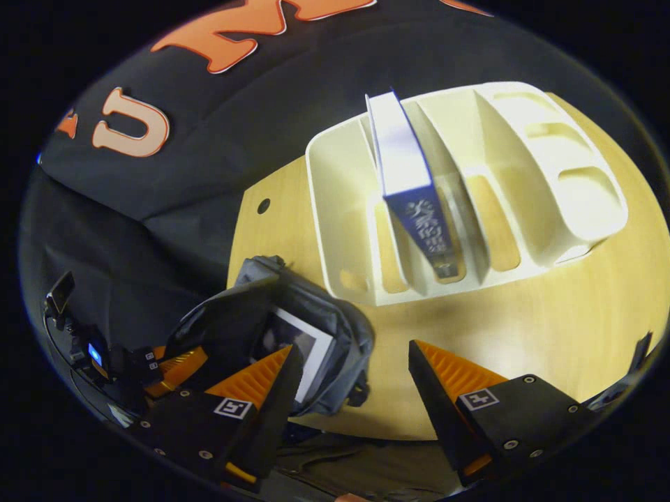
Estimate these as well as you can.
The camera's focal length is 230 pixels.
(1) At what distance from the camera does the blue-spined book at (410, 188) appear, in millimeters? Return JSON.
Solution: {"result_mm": 105}
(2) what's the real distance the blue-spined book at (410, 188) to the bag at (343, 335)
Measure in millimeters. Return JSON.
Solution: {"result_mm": 288}
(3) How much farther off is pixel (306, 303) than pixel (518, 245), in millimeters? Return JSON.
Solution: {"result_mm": 159}
